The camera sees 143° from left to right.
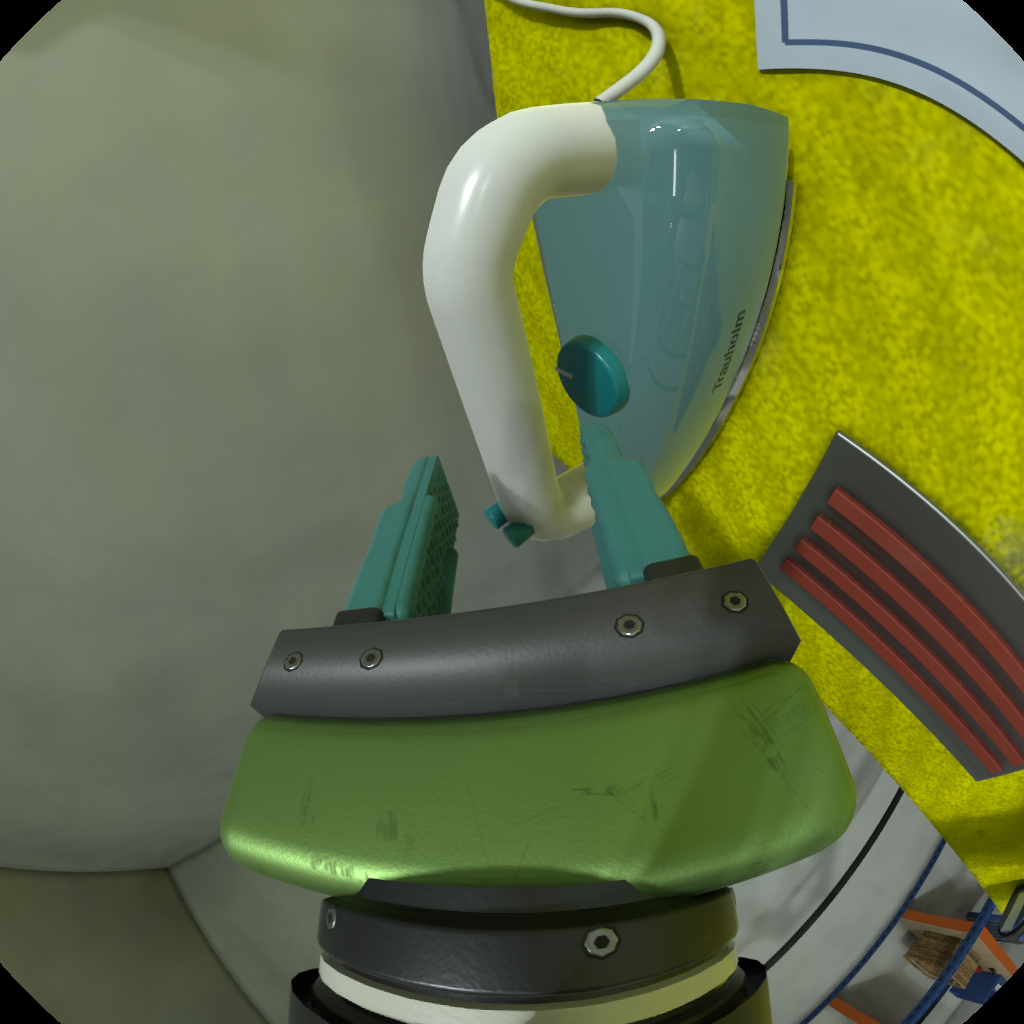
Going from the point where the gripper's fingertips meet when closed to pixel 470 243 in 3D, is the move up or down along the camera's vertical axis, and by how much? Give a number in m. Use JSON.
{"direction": "up", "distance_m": 0.061}

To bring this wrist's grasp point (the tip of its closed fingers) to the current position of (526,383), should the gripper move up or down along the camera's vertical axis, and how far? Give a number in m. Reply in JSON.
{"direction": "up", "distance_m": 0.031}

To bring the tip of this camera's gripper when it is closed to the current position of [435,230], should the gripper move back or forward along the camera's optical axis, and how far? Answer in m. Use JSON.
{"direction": "back", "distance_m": 0.053}

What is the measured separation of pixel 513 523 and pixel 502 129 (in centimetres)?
16.6

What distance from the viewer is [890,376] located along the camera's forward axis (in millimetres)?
120

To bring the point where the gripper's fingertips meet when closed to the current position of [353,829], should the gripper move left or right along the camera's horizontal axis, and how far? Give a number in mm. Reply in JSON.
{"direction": "left", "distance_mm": 22}

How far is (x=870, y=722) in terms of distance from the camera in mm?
219

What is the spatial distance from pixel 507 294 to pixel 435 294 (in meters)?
0.022

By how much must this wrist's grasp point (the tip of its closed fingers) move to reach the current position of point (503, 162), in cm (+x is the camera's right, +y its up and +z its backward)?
(-0.4, 8.2, 6.7)

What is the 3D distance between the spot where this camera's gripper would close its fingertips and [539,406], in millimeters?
28

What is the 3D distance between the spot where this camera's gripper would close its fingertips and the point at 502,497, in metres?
0.038

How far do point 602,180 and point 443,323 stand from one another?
0.075 m

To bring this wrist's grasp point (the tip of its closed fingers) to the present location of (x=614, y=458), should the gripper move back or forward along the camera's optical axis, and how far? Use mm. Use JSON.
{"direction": "back", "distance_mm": 35}

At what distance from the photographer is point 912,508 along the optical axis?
13.4cm

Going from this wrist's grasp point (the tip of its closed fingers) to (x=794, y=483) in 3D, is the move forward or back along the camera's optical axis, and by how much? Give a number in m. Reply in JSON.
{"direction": "forward", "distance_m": 0.050}

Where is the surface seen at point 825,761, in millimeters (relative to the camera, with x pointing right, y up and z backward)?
(38, -30, -33)

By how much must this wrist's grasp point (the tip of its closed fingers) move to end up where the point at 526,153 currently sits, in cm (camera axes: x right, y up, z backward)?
(0.3, 8.6, 6.8)

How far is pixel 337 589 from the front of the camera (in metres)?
0.547

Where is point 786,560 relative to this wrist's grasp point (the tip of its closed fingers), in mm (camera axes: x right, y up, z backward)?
(178, -47, -74)

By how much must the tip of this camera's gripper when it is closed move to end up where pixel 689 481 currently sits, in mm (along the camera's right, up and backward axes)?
(130, 8, -131)
